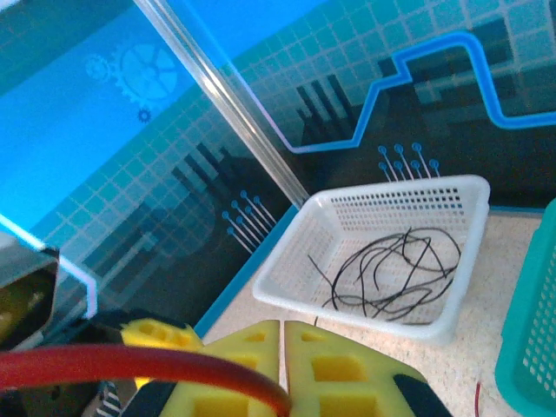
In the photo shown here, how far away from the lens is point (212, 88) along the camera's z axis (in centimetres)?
79.6

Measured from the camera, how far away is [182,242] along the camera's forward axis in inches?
31.52

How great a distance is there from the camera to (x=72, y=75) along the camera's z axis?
0.65 metres

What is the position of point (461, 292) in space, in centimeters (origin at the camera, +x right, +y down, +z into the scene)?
(20.3, 9.0, 37.6)

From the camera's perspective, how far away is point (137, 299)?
2.457 feet

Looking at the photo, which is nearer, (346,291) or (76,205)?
(346,291)

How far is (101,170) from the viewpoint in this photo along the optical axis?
690mm

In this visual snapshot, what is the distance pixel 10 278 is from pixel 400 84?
20.98 inches

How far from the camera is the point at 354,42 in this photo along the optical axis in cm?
51.6

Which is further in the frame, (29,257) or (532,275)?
(532,275)

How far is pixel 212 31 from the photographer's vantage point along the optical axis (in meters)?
0.70

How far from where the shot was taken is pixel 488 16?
385mm

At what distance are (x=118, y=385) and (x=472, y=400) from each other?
1.260 feet

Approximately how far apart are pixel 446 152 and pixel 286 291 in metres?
0.37

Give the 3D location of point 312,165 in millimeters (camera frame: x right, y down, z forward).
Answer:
(82, -115, 846)

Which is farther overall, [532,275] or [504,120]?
[504,120]

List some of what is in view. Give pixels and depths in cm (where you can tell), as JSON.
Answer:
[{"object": "red cable", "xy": [130, 365]}, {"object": "white basket", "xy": [347, 314], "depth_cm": 44.3}]

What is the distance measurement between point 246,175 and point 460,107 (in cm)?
53.2
